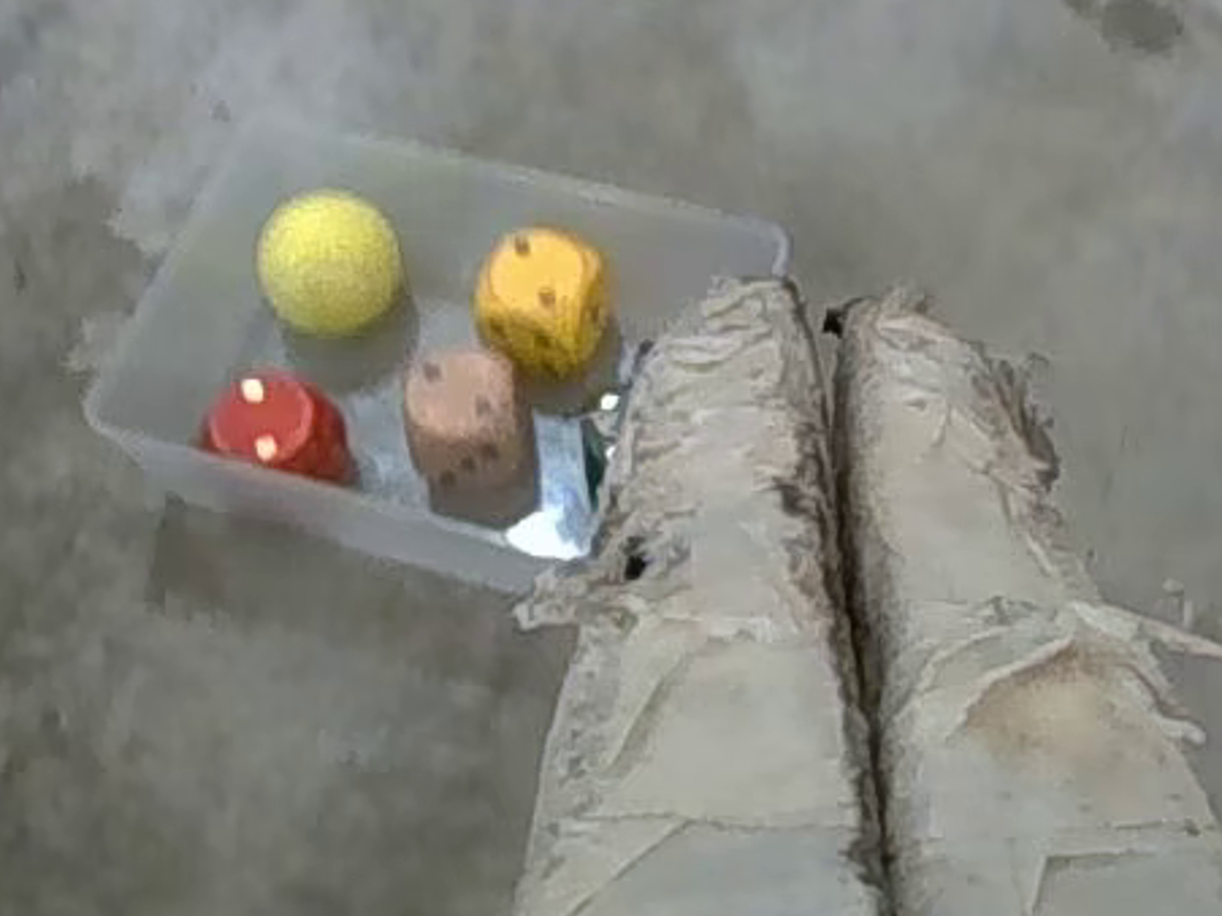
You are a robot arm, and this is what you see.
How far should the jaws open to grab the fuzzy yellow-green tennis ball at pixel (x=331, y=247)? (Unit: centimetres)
6.5 centimetres
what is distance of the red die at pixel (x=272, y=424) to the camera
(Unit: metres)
0.761 metres
